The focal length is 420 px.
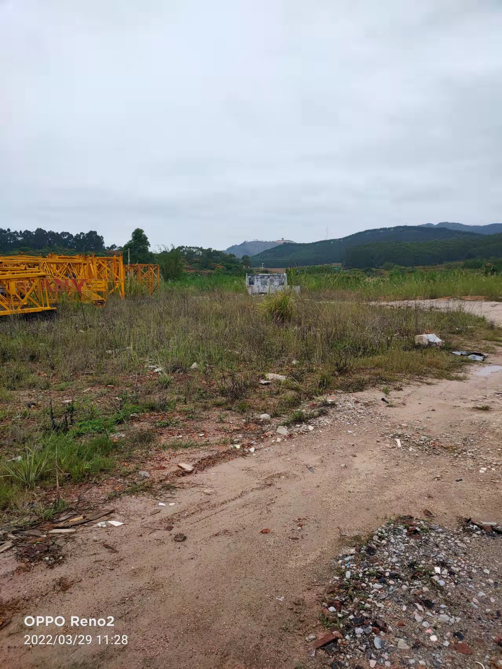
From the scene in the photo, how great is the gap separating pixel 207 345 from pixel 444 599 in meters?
5.24

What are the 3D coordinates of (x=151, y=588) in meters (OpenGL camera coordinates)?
(-0.47, -1.21, -1.98)

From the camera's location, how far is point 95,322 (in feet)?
28.5

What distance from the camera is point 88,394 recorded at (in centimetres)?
489

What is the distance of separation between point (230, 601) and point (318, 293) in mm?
9953

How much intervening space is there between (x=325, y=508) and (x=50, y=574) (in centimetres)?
159

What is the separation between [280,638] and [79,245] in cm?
3842

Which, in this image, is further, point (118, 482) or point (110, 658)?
point (118, 482)

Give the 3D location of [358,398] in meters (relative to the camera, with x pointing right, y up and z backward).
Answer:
(1.24, -0.74, -4.83)

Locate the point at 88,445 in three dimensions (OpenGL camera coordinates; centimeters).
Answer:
(-132, -91, -339)

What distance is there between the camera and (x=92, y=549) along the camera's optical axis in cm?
225

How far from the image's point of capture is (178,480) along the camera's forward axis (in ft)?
9.94

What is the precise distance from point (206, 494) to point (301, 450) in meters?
1.03

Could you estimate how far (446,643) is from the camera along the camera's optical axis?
1673 millimetres

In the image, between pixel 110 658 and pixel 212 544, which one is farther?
pixel 212 544

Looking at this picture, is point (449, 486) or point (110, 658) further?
point (449, 486)

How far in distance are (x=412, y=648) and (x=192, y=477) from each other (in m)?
1.80

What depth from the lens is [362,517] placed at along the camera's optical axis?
2.57m

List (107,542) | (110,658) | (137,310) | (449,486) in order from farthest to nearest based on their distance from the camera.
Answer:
(137,310)
(449,486)
(107,542)
(110,658)

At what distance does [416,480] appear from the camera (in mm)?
3053

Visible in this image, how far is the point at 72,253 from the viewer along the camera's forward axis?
2808 cm

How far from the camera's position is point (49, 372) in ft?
18.6

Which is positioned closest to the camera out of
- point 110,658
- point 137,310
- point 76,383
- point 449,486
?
point 110,658
